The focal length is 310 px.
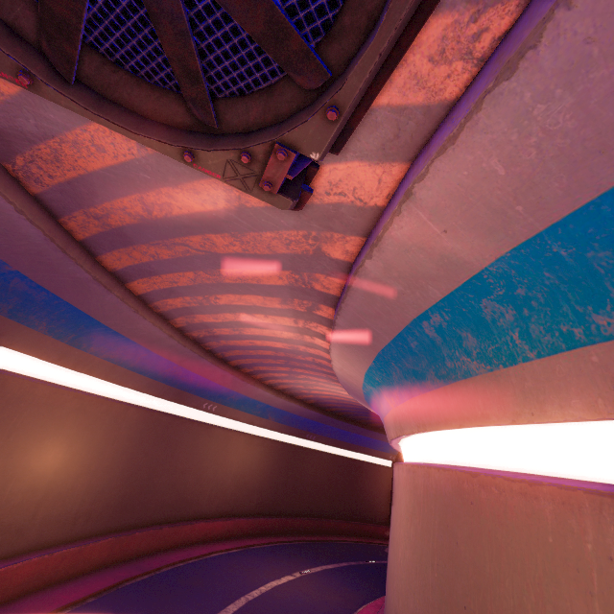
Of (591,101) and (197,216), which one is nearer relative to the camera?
(591,101)

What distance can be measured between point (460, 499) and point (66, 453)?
16.1m

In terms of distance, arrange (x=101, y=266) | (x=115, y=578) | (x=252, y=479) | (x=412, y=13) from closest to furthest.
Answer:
(x=412, y=13), (x=101, y=266), (x=115, y=578), (x=252, y=479)

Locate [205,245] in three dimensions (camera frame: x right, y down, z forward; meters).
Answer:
(-2.91, -1.78, 8.84)

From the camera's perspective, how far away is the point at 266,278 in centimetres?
973

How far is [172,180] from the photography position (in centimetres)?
674

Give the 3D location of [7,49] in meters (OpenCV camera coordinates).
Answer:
(-3.61, -3.10, 3.70)

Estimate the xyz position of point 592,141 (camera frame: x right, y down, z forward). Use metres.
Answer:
(2.75, -1.59, 2.96)

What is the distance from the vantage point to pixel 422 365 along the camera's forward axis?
7.42 meters

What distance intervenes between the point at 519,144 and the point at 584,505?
4.57 meters

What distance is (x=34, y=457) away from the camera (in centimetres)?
1241

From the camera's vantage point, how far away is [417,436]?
10.1 m

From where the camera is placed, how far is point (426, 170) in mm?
4078

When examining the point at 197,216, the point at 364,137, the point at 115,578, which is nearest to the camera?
the point at 364,137

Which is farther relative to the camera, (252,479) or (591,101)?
(252,479)

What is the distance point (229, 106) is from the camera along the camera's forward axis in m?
4.33

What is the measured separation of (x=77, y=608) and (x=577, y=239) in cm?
1983

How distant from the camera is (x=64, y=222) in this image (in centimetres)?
832

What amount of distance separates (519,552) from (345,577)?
23.2 metres

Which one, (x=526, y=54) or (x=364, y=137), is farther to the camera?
(x=364, y=137)

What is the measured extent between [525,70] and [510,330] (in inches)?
136

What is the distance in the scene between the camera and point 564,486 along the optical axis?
14.0 ft

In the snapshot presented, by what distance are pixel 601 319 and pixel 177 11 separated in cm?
596
